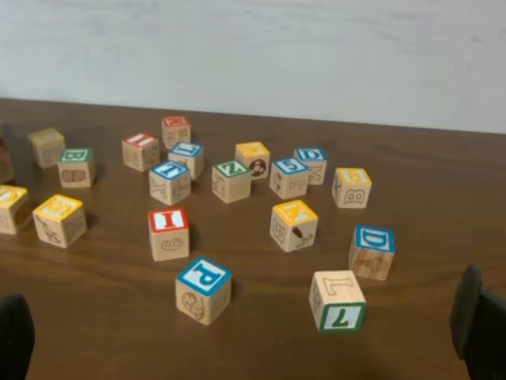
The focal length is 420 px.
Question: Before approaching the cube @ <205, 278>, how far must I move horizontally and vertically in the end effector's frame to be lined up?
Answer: The gripper should go 0.025m left and 0.113m down.

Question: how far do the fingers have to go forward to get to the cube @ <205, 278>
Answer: Roughly 0.166m ahead of the tips.

